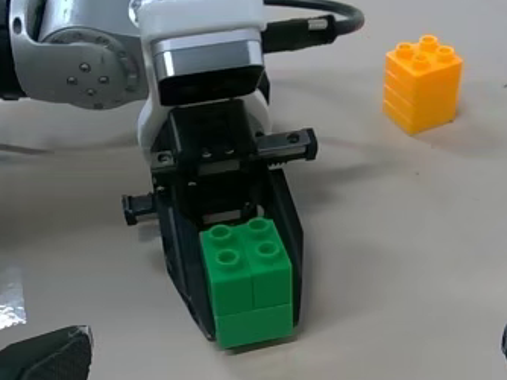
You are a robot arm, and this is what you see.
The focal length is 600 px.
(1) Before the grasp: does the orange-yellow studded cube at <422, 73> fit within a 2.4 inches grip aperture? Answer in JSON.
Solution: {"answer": true}
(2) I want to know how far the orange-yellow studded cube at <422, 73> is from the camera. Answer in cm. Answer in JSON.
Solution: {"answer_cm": 31.1}
